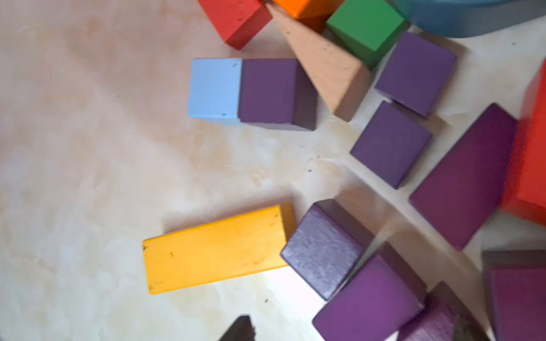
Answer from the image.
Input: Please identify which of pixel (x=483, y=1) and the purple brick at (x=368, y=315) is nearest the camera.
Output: Pixel (x=483, y=1).
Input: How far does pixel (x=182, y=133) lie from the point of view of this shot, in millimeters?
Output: About 224 mm.
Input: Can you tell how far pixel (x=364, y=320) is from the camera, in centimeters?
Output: About 15.5 cm.
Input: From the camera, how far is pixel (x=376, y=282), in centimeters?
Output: About 14.9 cm.
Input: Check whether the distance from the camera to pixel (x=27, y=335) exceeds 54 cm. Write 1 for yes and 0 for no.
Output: 0
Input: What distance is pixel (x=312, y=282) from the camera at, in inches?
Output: About 6.1 in.
